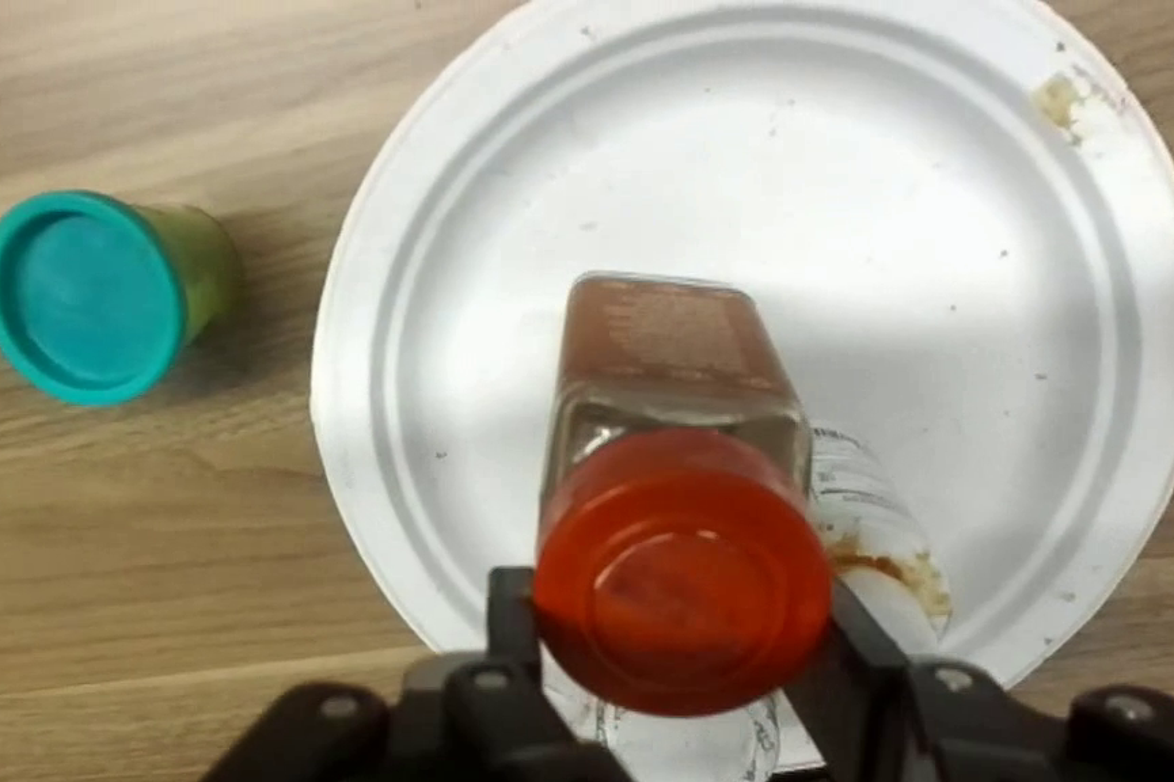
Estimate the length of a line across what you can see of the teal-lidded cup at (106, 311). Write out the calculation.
Real size: about 4.9 cm
Edge pixels: (92, 403), (123, 202)
Size in the image = sqrt((123 - 92)^2 + (403 - 202)^2) = 203 px
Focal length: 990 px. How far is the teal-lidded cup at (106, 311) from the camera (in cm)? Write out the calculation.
Distance from the camera = focal length * real size / size in the image = 990 * 4.9 / 203 = 23.9 cm
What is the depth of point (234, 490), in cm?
31.0
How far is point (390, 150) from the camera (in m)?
0.246
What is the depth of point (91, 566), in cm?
32.9
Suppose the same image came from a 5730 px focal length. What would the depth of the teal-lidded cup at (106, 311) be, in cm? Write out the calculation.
Distance from the camera = focal length * real size / size in the image = 5730 * 4.9 / 203 = 138.3 cm
